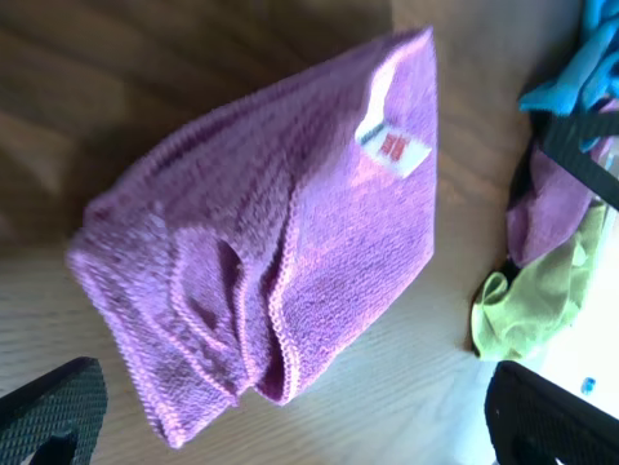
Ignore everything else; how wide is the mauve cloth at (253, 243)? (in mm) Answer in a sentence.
The mauve cloth at (253, 243) measures 100 mm across.

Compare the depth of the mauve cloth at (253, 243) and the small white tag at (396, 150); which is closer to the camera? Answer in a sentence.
When the mauve cloth at (253, 243) and the small white tag at (396, 150) are compared by distance to the camera, the closer is the mauve cloth.

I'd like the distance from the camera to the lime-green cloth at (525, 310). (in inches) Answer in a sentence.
The depth of the lime-green cloth at (525, 310) is 16.5 in.

